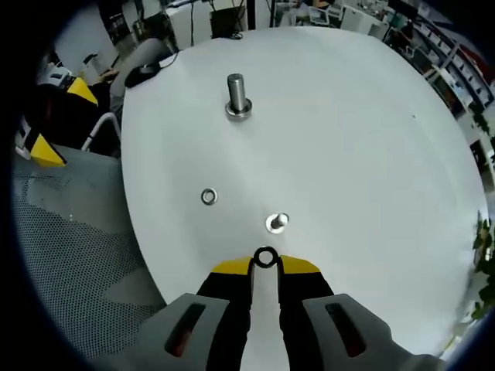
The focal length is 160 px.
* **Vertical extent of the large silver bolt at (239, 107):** 0.067 metres
